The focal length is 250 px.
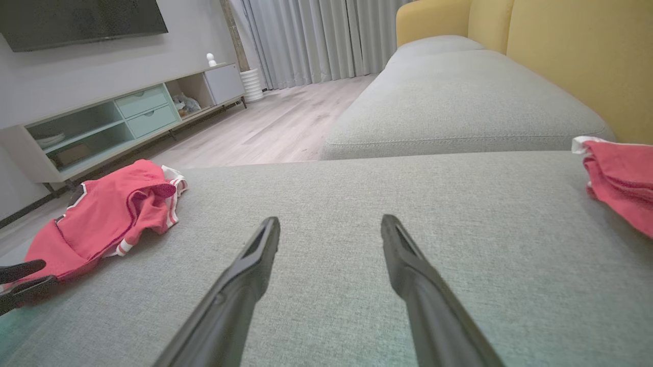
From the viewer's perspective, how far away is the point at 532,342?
0.123 metres

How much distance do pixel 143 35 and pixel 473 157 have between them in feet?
9.274

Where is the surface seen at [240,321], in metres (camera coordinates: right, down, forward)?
(-0.024, 0.033, 0.069)

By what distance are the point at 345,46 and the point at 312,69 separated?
0.540m

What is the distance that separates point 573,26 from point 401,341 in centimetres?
90.9

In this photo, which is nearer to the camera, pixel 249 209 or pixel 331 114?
pixel 249 209

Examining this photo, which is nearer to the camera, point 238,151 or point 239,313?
point 239,313

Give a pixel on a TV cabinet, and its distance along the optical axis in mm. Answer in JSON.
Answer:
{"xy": [102, 117], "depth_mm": 1790}

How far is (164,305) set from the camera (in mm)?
192

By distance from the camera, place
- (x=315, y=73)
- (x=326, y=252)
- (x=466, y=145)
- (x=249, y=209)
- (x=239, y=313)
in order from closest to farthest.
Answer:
(x=239, y=313)
(x=326, y=252)
(x=249, y=209)
(x=466, y=145)
(x=315, y=73)

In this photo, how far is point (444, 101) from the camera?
543 mm

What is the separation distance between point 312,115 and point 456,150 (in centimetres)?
176.8

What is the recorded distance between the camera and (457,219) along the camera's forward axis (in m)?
0.205

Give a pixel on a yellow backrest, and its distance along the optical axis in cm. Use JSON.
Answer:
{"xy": [560, 50], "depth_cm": 65.4}

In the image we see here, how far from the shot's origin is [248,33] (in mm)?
3409

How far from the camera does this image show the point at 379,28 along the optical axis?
2.988m

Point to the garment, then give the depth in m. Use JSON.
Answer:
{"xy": [102, 219], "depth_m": 0.288}

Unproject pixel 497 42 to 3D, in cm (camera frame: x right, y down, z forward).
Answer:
(85.9, -81.3, 122.4)

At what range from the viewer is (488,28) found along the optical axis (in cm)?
136.6

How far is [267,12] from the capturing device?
10.643 ft
